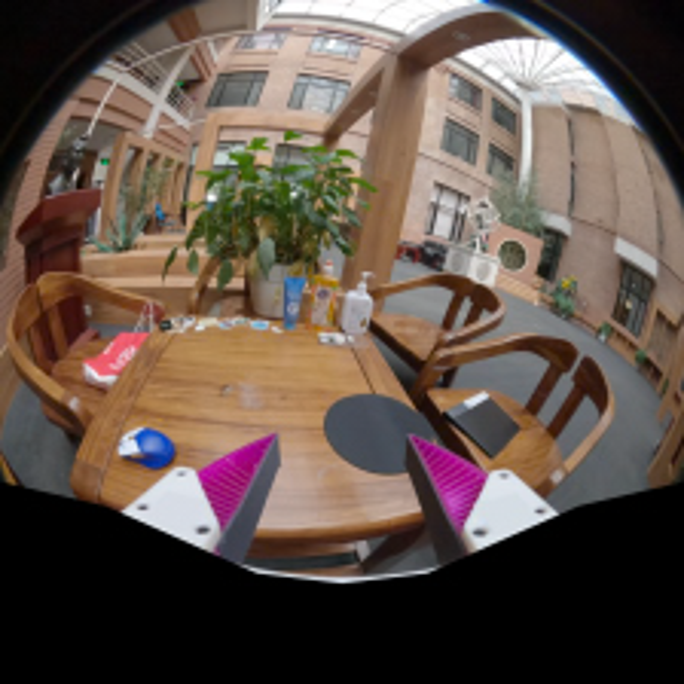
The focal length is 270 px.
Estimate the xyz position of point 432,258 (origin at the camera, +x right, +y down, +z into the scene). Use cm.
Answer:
(218.4, -202.9, 605.4)

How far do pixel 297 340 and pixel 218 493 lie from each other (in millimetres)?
677

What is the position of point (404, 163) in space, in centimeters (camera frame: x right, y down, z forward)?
(43.7, -125.2, 153.9)

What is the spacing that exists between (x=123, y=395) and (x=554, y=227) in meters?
8.982

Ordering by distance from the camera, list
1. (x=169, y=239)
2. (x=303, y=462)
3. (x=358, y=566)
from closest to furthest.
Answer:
1. (x=303, y=462)
2. (x=358, y=566)
3. (x=169, y=239)

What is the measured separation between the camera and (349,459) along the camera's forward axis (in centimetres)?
41.3

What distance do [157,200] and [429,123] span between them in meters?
7.481

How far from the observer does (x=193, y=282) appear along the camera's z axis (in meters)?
1.650

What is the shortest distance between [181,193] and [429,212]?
6.760 meters

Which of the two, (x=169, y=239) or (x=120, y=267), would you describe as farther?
(x=169, y=239)

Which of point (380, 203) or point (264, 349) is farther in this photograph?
point (380, 203)

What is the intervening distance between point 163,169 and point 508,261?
380.03 inches

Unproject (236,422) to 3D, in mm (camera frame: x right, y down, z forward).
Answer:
(-189, 146, 435)

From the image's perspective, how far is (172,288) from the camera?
1.523 m

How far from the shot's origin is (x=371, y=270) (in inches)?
74.87

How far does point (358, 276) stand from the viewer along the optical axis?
1.923 m

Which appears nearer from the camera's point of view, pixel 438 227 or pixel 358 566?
pixel 358 566

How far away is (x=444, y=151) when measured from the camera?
578.0 cm

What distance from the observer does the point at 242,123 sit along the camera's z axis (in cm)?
320.1

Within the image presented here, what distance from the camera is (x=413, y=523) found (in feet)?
1.085

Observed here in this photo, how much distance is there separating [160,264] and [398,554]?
7.971 ft

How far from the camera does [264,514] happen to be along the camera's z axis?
0.293 meters

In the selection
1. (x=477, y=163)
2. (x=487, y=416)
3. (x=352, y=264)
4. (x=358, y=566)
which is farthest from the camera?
(x=477, y=163)
